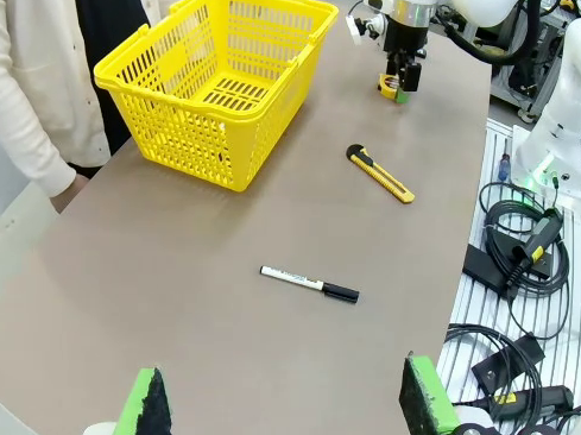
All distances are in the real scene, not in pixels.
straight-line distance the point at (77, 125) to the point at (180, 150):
25.8 cm
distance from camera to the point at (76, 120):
70.6 cm
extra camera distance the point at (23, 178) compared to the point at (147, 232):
120.9 cm
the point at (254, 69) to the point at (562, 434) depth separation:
24.6 cm
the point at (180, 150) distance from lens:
61.6 cm
